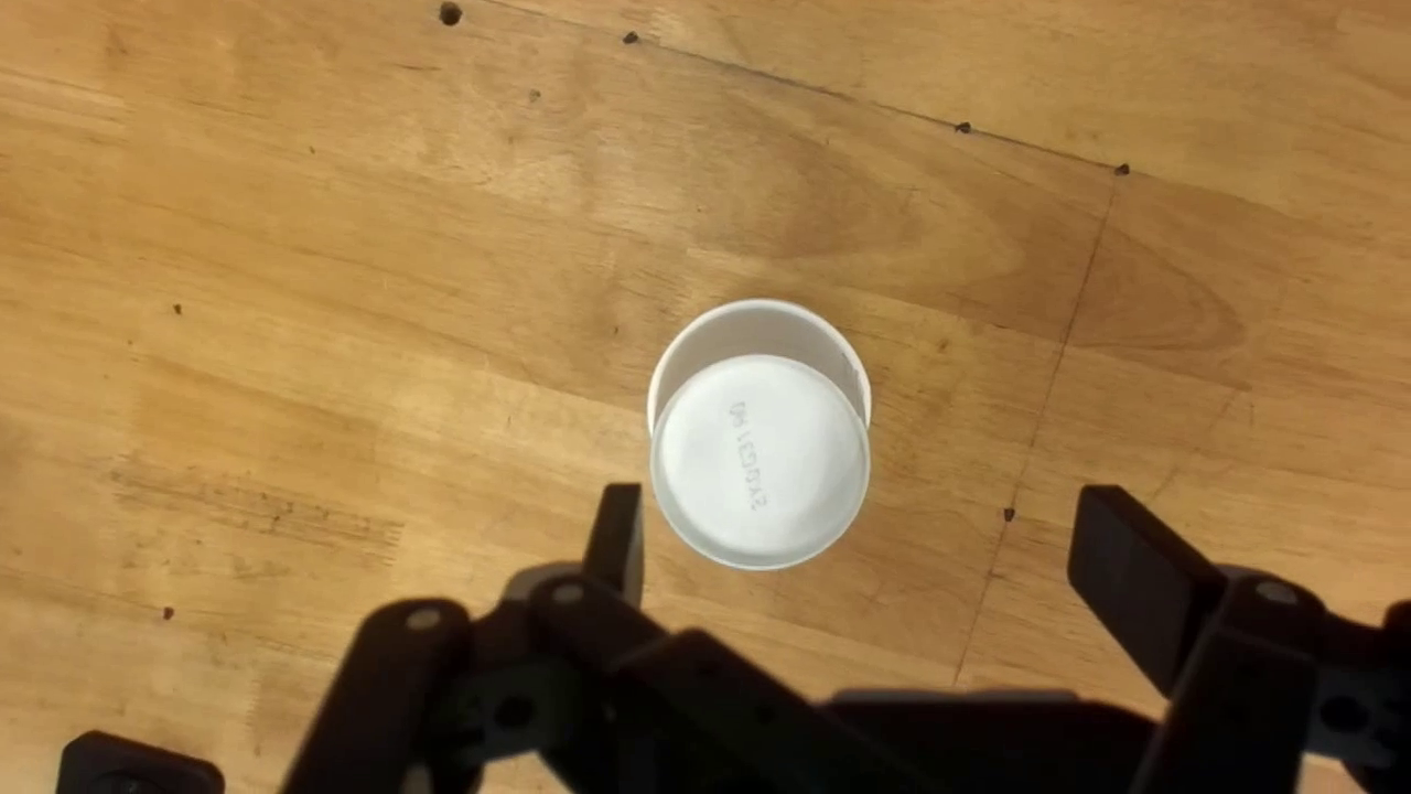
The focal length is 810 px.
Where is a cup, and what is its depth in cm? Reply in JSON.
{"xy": [762, 389], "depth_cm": 24.2}
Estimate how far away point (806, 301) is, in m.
0.350
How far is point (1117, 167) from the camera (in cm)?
33.7
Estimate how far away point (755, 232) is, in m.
0.347
